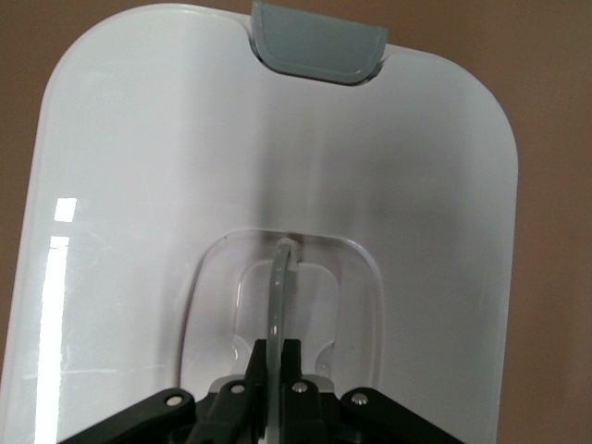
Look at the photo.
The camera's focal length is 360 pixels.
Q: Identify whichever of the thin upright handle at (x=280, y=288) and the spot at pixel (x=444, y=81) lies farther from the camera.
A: The spot at pixel (x=444, y=81) is further away.
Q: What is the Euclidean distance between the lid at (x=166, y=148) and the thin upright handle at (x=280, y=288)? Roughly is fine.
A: Around 4 inches, point to point.
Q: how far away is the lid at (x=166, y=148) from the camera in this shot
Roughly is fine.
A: I'd estimate 7 inches.
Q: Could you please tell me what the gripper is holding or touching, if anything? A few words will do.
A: A thin, translucent upright handle
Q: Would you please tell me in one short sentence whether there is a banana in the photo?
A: No, there is no banana in the photo.
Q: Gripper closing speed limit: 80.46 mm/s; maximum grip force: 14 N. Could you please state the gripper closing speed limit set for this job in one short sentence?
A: The gripper closing speed limit is 80.46 mm/s.
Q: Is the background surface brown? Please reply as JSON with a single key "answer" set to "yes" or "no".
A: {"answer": "yes"}
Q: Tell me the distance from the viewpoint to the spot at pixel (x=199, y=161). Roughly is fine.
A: 7 inches.
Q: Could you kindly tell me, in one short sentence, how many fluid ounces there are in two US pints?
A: There are 32 US fluid ounces in two US pints.
